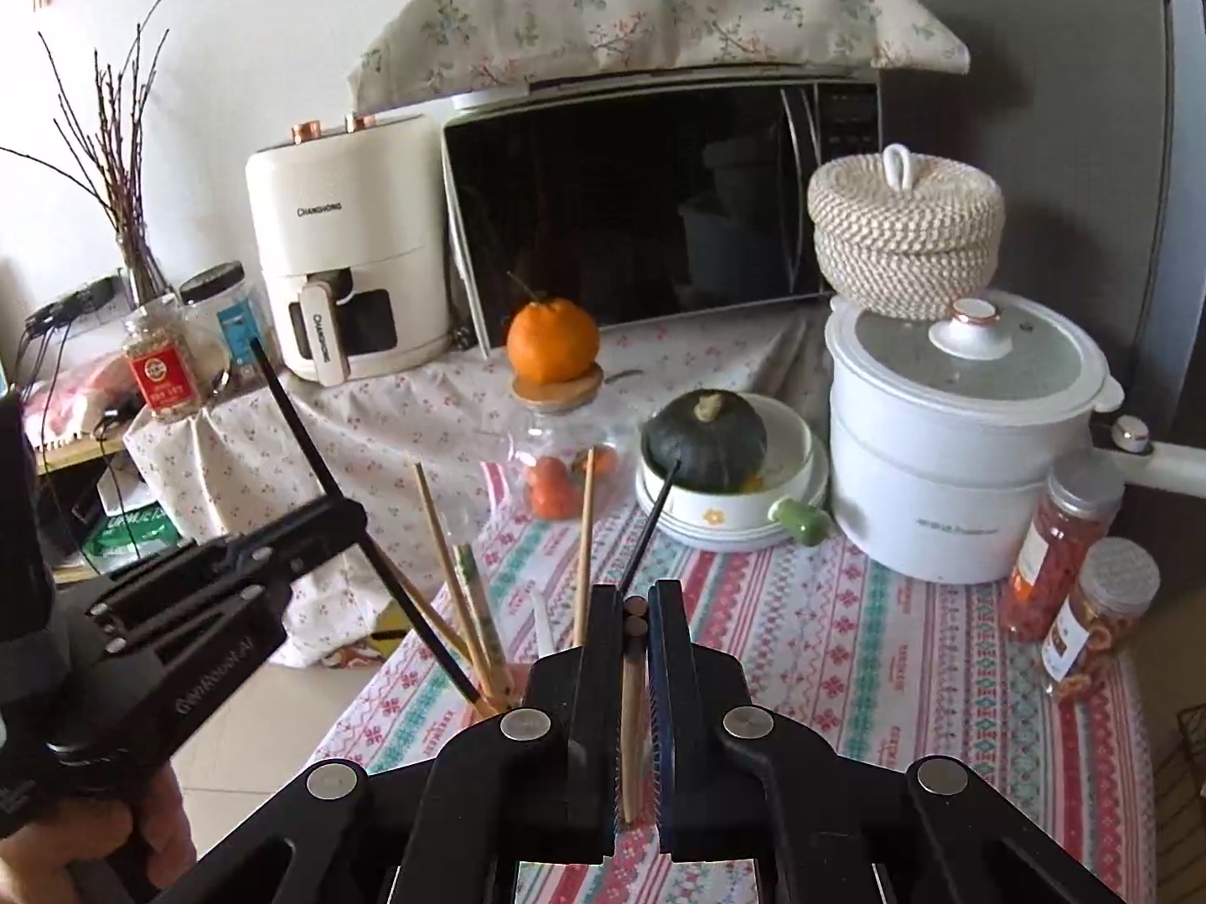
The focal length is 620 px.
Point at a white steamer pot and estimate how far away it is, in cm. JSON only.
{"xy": [956, 415], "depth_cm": 36.7}
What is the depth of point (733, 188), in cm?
61.2
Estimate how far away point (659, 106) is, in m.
0.545
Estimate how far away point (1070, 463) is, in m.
0.350
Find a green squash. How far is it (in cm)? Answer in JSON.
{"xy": [714, 433], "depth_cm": 51.4}
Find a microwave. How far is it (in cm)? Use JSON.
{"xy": [634, 198], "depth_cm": 59.7}
